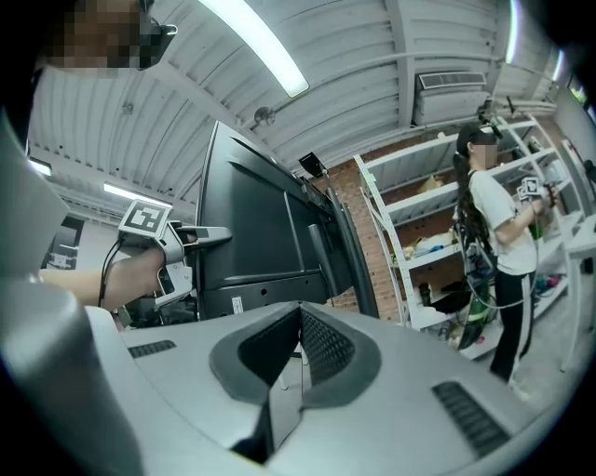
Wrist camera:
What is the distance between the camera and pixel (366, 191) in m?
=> 1.52 m
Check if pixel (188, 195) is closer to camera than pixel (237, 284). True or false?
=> False
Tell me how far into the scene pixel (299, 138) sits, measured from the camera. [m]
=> 1.77 m
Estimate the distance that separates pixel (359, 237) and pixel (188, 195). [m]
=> 3.10 m
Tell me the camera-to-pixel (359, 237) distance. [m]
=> 1.59 m
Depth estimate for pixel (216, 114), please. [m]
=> 1.05 m
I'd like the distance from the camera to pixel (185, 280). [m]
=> 0.17 m
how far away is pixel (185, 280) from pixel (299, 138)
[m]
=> 2.16 m
